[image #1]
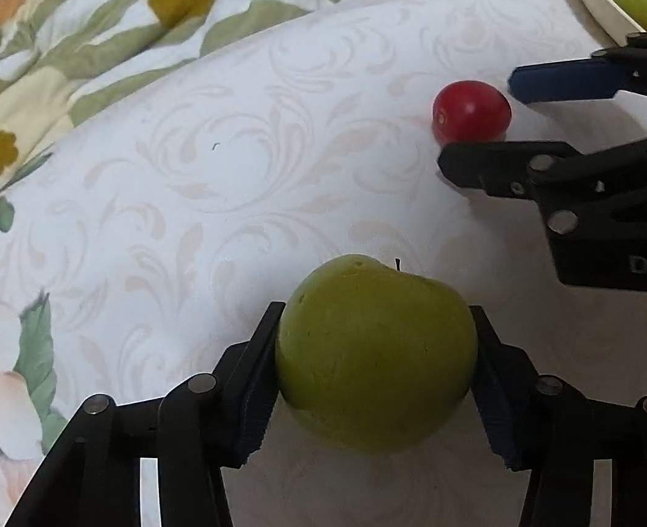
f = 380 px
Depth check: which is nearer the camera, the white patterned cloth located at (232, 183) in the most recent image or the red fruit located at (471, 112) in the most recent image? the red fruit
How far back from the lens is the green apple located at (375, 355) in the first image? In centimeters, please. ~7.6 cm
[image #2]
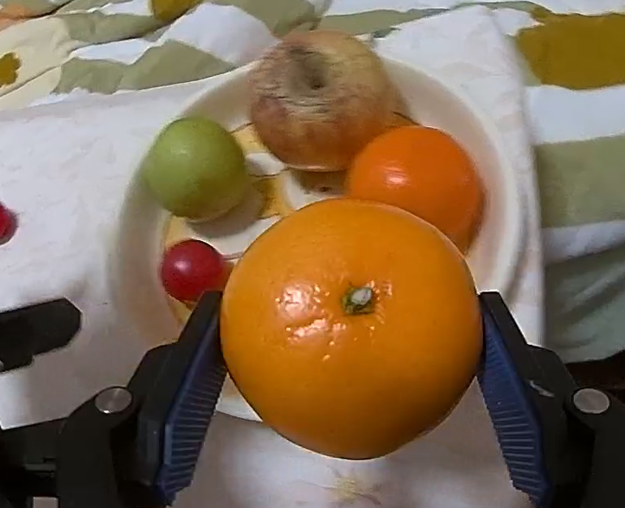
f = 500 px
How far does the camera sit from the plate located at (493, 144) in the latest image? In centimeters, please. ~21.5 cm
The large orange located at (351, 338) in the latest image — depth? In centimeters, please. ~8.7 cm
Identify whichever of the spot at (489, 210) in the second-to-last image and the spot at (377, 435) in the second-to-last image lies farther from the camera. the spot at (489, 210) in the second-to-last image
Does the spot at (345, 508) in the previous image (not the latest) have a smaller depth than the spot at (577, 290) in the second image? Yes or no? yes
